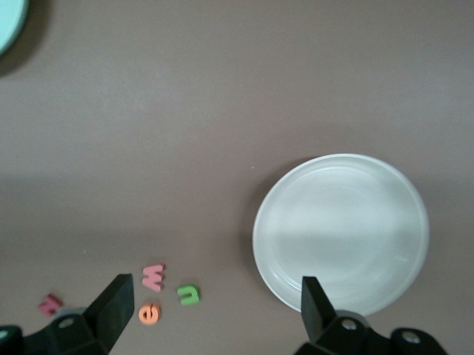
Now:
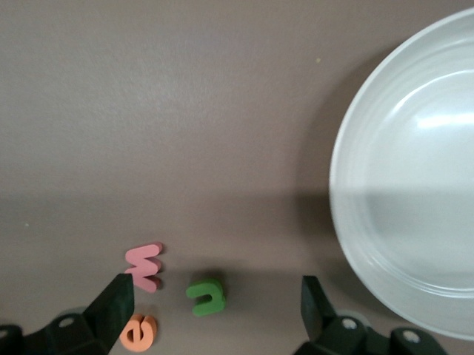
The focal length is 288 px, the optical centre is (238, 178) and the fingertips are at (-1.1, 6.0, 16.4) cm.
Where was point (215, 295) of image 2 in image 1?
[194, 293]
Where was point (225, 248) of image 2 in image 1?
[200, 267]
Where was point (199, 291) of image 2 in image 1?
[185, 290]
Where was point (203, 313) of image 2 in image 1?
[186, 303]
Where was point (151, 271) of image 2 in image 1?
[157, 280]
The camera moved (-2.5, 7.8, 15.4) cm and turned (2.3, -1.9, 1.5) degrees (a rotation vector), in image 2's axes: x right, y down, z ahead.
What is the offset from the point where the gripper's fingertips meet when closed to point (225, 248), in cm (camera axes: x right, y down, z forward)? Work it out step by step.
Match in image 1: (200, 267)
Lens distortion: small
Corrected for the turn = (200, 267) rotated by (-2.3, 1.9, -1.5) degrees = (212, 280)
Shift in y = 280 - 248 = 32 px
Pixels from centre = 280 - 178 = 102 px
Depth = (focal length * move down - pixels from centre * move ahead) / shift = (288 * 7.8 - 102 * 15.4) / 32 = (2246.4 - 1570.8) / 32 = 675.6 / 32 = 21.1 cm
Right of the camera = (x - centre x) * depth / focal length = (225 - 238) * 21.1 / 288 = -1.0 cm
Down from the camera = (y - centre y) * depth / focal length = (248 - 178) * 21.1 / 288 = 5.1 cm
Offset = (right, down, depth) - fingertips = (-1.0, 5.1, 21.1) - (-1.1, 6.0, 16.4) = (0.1, -0.9, 4.7) cm
Would the fingertips close on that exact spot? no
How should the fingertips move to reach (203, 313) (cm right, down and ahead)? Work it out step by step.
Match in image 1: (186, 303)
Lens distortion: small
Corrected for the turn = (186, 303) rotated by (-2.3, 1.9, -1.5) degrees = (198, 318)
Shift in x = 198 - 203 = -5 px, too small to triangulate
Depth by eye ≈ 20.4 cm
Right of the camera = (x - centre x) * depth / focal length = (203 - 238) * 20.4 / 288 = -2.5 cm
Down from the camera = (y - centre y) * depth / focal length = (313 - 178) * 20.4 / 288 = 9.6 cm
Offset = (right, down, depth) - fingertips = (-2.5, 9.6, 20.4) - (-1.1, 6.0, 16.4) = (-1.4, 3.6, 4.0) cm
Would the fingertips close on that exact spot? no
